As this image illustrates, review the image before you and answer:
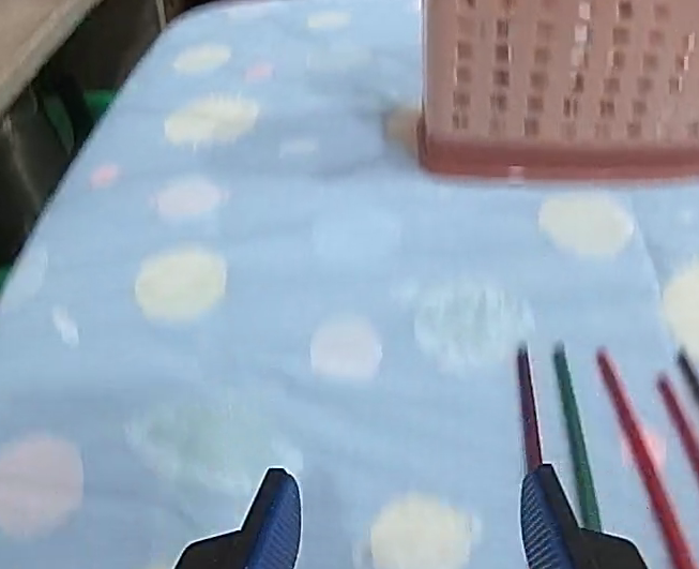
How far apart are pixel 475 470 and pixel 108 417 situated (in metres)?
0.150

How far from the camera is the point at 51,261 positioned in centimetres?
32.5

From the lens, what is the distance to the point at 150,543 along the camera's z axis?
0.221 meters

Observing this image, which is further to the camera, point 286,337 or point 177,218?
point 177,218

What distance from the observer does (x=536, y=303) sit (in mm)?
287

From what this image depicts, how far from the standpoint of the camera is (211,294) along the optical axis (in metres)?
0.303

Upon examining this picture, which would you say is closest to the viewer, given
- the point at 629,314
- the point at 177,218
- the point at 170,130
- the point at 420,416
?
the point at 420,416

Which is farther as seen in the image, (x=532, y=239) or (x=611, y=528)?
(x=532, y=239)

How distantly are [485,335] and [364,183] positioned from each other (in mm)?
119

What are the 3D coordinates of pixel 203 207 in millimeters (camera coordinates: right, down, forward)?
(-78, -41, 346)

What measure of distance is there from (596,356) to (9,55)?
387 mm

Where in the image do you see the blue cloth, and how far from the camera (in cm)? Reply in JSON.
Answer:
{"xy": [300, 280], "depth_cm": 30.6}

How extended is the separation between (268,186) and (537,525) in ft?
0.911

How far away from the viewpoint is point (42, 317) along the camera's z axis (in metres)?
0.299

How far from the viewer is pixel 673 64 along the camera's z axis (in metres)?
0.292

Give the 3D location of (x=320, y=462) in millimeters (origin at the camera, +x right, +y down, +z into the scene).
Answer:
(-11, 67, 241)

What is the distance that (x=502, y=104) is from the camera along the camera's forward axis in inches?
12.70

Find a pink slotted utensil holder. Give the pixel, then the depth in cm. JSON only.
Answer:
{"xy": [583, 44], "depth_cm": 28.8}

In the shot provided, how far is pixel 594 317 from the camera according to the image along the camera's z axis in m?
0.279
